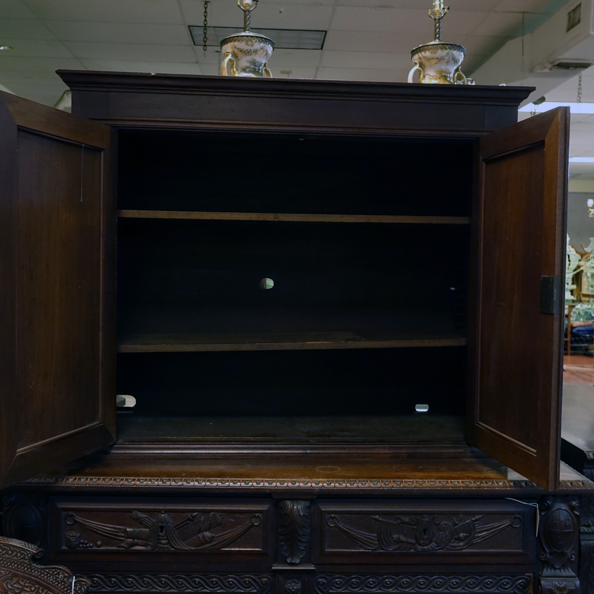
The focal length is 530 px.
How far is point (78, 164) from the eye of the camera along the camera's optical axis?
1200 mm

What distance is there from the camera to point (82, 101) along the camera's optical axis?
1264 millimetres

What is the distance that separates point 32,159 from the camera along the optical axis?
1102 mm

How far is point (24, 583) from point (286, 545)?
0.56 m

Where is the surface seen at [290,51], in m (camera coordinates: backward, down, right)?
(-3.57, -1.66, -0.04)

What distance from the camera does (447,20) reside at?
3.07 metres

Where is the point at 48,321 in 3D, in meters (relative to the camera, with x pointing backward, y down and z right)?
(-1.15, 0.05, -0.54)

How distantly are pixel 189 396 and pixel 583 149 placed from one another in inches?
261

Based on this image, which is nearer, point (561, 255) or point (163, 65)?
point (561, 255)

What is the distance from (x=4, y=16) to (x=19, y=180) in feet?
8.89

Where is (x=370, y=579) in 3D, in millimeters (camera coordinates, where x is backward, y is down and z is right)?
(-1238, 666, 173)

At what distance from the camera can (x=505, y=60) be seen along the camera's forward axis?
11.3ft

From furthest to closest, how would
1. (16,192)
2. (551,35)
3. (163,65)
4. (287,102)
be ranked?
(163,65) → (551,35) → (287,102) → (16,192)

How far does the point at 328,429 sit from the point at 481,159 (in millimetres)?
843

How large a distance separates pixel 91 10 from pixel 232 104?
2.32 m

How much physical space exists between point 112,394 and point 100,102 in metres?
0.72

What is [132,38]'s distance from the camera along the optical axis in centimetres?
339

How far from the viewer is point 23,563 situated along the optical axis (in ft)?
2.96

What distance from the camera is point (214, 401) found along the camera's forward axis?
5.72 ft

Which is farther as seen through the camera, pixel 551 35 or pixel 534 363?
pixel 551 35

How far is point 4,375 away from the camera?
105 centimetres

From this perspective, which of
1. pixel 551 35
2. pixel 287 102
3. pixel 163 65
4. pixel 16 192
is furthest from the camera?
pixel 163 65

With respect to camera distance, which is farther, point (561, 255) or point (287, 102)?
point (287, 102)
